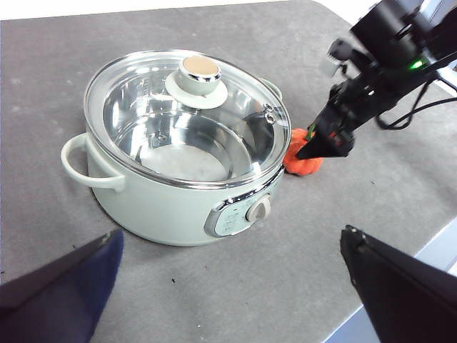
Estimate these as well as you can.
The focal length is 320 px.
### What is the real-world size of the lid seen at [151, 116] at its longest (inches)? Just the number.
9.4

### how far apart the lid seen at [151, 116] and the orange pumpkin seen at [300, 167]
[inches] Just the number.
9.6

